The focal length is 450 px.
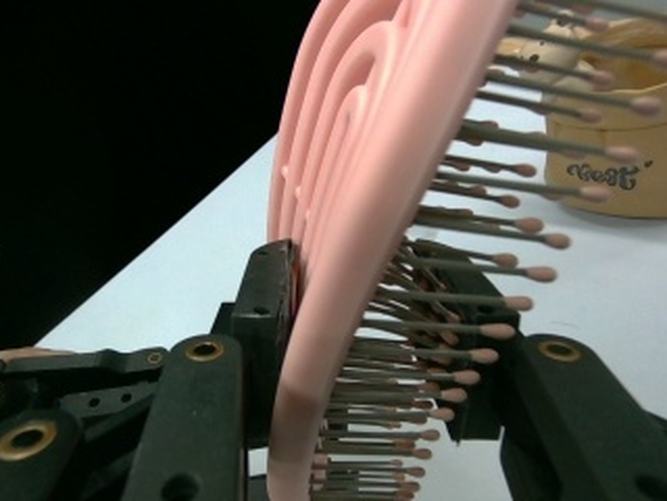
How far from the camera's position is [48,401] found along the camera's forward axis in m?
0.140

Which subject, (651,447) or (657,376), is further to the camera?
(657,376)

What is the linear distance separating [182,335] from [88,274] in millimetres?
872

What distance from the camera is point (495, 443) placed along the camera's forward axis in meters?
0.194

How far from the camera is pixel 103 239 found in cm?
109.3

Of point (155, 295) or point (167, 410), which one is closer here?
point (167, 410)

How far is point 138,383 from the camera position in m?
0.149

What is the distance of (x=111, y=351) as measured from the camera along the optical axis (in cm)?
15.5

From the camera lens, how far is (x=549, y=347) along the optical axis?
2.98 inches

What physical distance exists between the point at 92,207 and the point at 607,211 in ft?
3.583

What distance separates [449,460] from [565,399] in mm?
153

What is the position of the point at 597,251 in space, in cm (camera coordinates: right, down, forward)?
(13.6, 0.1, 23.9)

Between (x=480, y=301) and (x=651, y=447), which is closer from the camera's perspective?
(x=651, y=447)

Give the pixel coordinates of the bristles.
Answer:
[499,272]

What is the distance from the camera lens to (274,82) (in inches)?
54.41

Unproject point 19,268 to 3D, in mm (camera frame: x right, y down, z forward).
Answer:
(-702, 40, 977)

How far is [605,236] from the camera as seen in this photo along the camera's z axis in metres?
0.243

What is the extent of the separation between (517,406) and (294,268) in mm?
55
